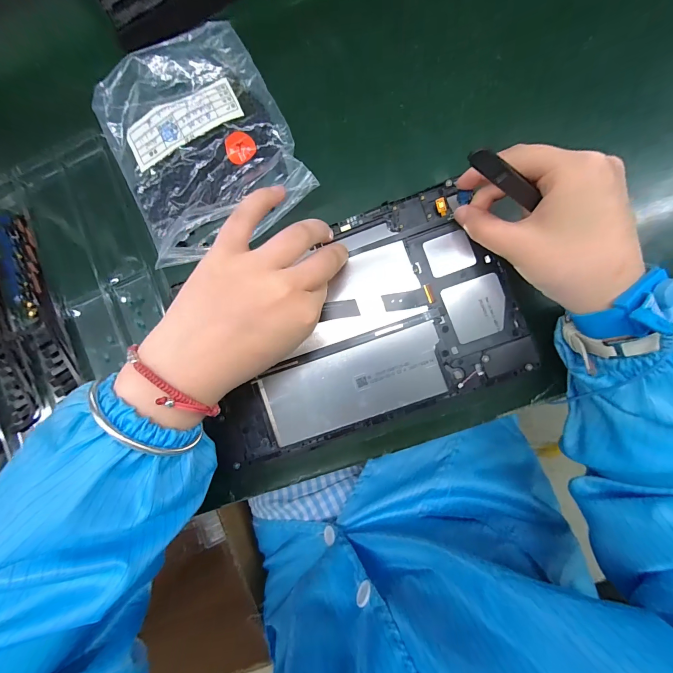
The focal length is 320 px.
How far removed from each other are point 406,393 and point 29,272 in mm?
338

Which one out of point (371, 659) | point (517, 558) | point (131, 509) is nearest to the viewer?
point (131, 509)

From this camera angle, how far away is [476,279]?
232mm

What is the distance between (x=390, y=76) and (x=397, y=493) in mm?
421

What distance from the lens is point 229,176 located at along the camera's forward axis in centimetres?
26.8

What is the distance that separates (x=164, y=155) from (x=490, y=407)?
13.05 inches

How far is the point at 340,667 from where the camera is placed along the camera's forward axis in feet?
0.755

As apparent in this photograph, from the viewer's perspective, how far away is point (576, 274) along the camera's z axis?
0.175 metres

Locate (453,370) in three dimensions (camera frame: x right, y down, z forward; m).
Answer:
(0.082, 0.024, 0.227)

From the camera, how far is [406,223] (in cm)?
23.7

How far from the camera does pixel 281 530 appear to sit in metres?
0.420

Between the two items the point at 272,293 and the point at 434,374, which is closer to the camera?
the point at 272,293

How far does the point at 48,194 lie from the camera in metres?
0.285

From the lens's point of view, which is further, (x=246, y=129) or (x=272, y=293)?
(x=246, y=129)

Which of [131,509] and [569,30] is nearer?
[131,509]

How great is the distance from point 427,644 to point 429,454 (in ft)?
0.662

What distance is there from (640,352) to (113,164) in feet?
1.348

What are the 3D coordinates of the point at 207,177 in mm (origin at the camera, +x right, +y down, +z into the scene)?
(-109, -133, 271)

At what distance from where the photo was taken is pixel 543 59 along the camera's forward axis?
0.264 meters

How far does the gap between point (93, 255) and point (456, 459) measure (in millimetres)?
429

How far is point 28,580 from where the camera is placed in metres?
0.141

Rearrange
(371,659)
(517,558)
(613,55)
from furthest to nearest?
(517,558)
(613,55)
(371,659)

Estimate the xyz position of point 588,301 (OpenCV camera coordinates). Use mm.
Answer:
(139, -20, 178)
